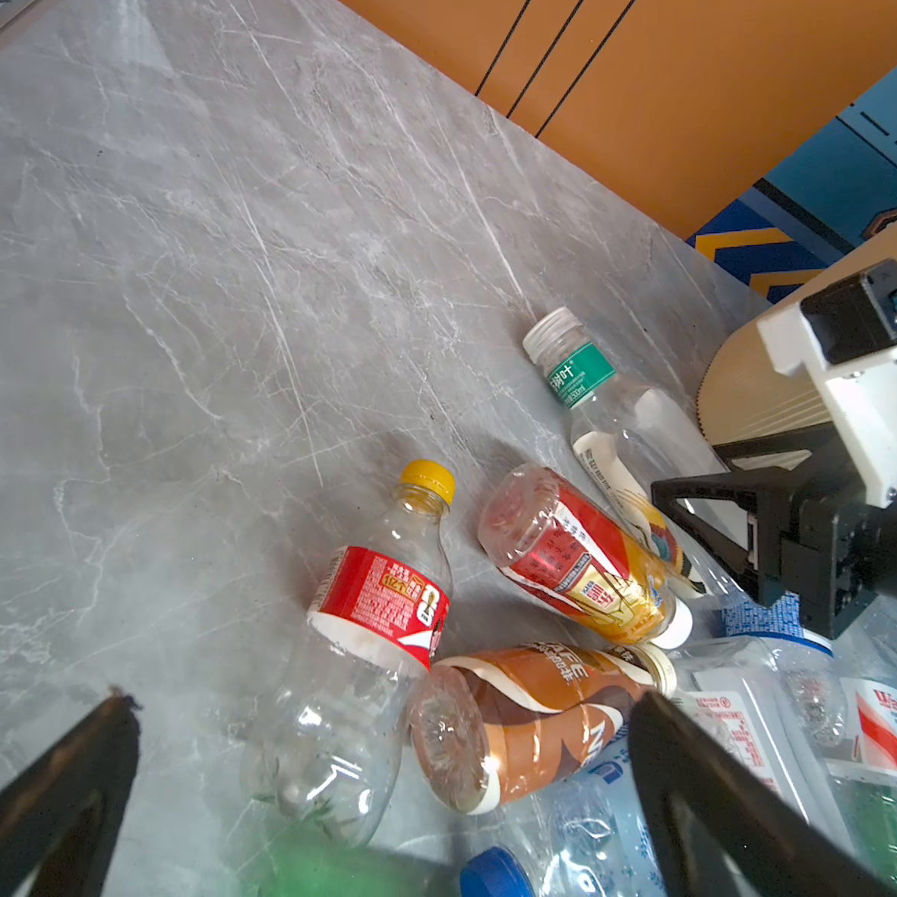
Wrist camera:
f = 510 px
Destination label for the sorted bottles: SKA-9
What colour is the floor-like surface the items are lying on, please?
The surface is grey with pale, marble-like veins.

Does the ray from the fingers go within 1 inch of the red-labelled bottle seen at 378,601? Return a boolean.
false

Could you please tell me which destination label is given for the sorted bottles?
The destination label for the sorted bottles is SKA-9.

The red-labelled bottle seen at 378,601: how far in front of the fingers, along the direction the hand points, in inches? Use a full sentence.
Depth-wise, along the approach, the red-labelled bottle seen at 378,601 lies in front of the fingers by 4.1 inches.

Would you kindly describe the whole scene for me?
Several plastic drink bottles lie close together on a marble-patterned surface, mostly towards the bottom and right of the view. Dark gripper fingers show at the lower edge, and another black and white gripper reaches in from the right. An orange panel and a blue patterned area are visible at the top right.

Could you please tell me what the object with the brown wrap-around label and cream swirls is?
A plastic drink bottle

